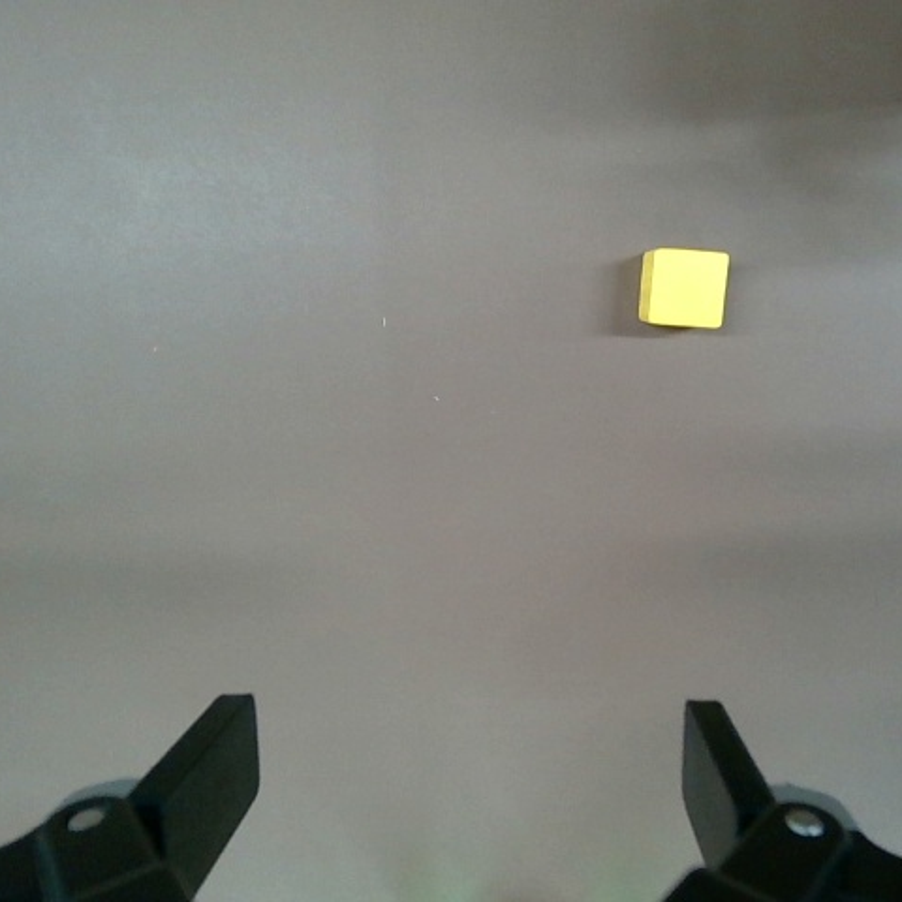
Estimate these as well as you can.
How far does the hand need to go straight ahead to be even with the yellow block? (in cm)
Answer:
33.1 centimeters
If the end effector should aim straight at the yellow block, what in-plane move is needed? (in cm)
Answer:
11.6 centimeters right and 13.6 centimeters up
